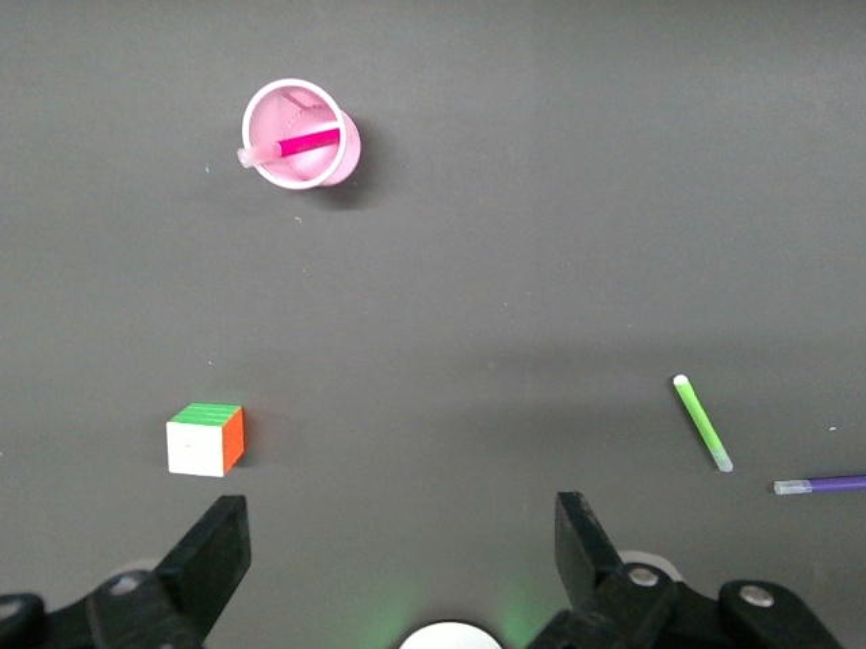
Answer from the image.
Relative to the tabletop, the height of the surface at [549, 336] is 0.0 cm.
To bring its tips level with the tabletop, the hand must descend 42.7 cm.
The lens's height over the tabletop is 57.1 cm.
